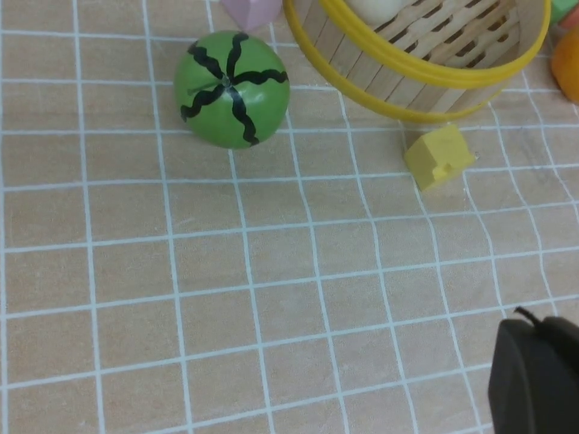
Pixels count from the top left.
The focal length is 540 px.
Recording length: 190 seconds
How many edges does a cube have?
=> A cube has twelve edges.
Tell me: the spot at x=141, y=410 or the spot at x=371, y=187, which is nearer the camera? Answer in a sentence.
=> When the spot at x=141, y=410 and the spot at x=371, y=187 are compared by distance to the camera, the closer is the spot at x=141, y=410.
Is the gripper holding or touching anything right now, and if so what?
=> Nothing that I can see
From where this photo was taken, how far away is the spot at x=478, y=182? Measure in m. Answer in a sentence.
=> From the lens, the spot at x=478, y=182 is about 0.461 m away.
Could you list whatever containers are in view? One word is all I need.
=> Basket
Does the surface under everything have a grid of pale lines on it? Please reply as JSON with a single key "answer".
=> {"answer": "yes"}
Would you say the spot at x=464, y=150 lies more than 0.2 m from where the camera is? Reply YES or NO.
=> YES
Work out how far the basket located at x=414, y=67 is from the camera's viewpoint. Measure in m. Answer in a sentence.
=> The basket located at x=414, y=67 appears at a camera distance of 0.394 m.
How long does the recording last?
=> 190 seconds
